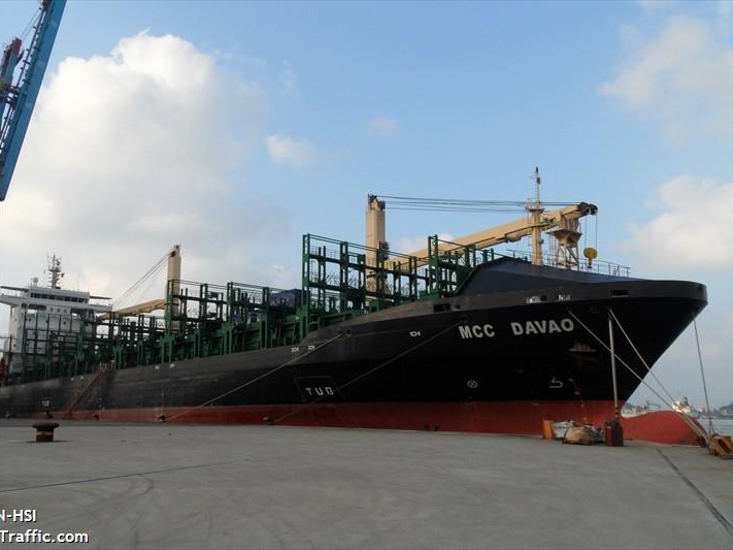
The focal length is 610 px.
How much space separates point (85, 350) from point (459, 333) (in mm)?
38285

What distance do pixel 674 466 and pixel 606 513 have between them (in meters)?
5.40

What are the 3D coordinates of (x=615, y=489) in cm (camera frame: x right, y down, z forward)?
(321, 276, 793)

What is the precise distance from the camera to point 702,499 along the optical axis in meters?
7.46

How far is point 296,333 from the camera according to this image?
29233mm

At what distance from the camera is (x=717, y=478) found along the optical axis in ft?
31.4

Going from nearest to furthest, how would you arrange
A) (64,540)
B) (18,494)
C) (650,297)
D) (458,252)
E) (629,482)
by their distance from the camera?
(64,540) → (18,494) → (629,482) → (650,297) → (458,252)

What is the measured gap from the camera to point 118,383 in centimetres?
3757

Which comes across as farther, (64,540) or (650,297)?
(650,297)

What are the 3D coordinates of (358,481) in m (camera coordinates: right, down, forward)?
(-0.11, 2.72, 8.02)

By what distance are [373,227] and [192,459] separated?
94.3 ft

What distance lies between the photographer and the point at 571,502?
6.94 meters

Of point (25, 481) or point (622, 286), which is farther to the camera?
point (622, 286)

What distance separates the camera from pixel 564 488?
7.85m

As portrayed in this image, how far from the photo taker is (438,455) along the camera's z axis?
1145 cm

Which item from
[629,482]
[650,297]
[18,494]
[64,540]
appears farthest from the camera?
[650,297]

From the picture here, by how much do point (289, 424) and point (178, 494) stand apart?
721 inches

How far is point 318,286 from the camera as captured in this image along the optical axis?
27888 mm

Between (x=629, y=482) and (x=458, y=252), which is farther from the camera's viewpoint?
(x=458, y=252)

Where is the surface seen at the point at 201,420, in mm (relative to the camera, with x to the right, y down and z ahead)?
(-7882, 6947, 28910)

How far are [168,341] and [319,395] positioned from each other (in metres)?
15.2

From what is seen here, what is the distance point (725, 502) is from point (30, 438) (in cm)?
1580

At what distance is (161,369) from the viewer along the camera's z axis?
109 ft
